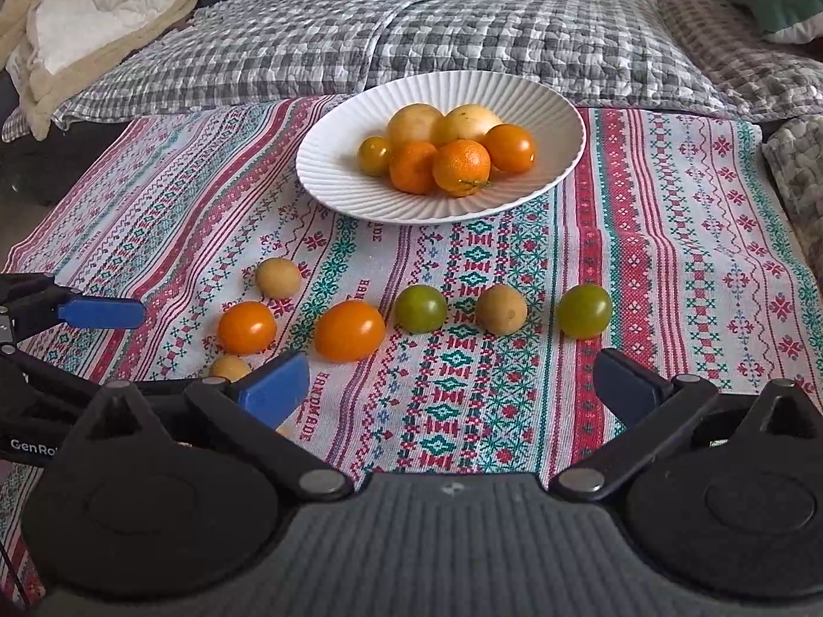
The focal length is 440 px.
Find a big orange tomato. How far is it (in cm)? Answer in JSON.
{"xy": [348, 331], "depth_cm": 21.8}
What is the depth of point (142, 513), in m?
0.04
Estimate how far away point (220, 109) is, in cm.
47.9
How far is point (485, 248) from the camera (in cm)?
27.2
